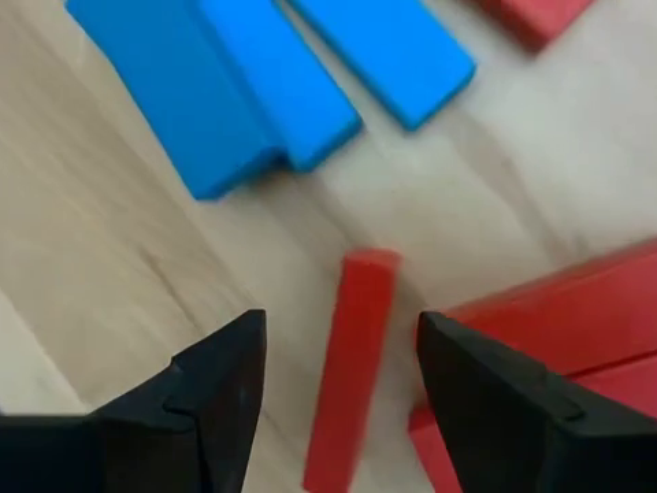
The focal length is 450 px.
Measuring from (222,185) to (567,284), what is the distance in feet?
0.33

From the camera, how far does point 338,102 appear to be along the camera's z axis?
130 millimetres

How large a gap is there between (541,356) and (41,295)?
7.67 inches

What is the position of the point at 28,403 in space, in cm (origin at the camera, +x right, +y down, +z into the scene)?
(-13.9, 7.3, 19.6)

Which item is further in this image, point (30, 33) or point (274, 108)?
point (30, 33)

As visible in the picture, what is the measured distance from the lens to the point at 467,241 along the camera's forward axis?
5.51 inches

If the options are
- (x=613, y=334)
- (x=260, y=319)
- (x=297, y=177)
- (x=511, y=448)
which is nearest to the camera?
(x=511, y=448)

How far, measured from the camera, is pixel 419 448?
5.43 inches

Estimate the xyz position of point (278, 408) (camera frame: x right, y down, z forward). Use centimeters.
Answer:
(-1.9, 6.0, 16.3)

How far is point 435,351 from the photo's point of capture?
97 mm

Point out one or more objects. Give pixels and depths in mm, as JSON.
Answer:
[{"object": "thin red block", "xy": [352, 363], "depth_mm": 130}]

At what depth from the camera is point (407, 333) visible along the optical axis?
148 millimetres

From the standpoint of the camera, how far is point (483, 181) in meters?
0.14

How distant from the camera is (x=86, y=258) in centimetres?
17.7

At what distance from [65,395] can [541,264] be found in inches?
7.82

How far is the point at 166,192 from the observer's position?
165 millimetres

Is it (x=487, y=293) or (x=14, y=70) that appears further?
(x=14, y=70)

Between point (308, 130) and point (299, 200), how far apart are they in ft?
0.09
